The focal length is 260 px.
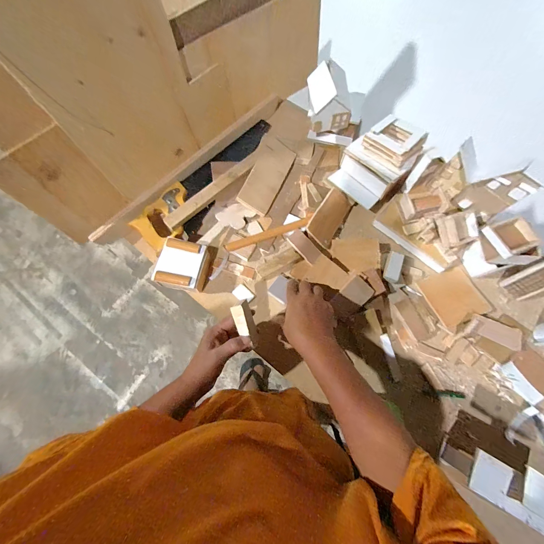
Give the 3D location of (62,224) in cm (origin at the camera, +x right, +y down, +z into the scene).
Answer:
(-41.8, -9.5, 51.8)

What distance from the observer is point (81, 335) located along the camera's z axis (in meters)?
1.379

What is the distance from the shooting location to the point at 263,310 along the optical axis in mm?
515

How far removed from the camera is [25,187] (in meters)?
0.443

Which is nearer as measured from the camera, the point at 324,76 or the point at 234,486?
the point at 234,486

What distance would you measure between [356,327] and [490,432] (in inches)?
10.74

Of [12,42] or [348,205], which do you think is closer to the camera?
[12,42]

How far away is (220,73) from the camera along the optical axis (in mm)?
543

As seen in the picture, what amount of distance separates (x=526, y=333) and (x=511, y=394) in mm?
122

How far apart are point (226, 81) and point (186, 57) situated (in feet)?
0.342

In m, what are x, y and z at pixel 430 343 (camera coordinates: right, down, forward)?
(0.299, 0.134, 0.488)

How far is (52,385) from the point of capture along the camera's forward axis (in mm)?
1313

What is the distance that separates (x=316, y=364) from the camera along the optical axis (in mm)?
376

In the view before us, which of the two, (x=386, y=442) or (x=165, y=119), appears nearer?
(x=386, y=442)

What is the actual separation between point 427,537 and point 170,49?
0.723 meters

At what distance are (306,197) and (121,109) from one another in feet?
1.253

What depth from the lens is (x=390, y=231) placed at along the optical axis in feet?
1.825

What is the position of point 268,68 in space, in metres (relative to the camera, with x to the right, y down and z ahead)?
(-0.008, -0.475, 0.604)

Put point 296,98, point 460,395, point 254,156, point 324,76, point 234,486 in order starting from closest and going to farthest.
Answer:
point 234,486 → point 460,395 → point 324,76 → point 254,156 → point 296,98

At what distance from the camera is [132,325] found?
137.7 centimetres

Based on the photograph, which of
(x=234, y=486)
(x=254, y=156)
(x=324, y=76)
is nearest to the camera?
(x=234, y=486)

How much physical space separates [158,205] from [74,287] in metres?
1.240

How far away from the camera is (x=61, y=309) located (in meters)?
1.399
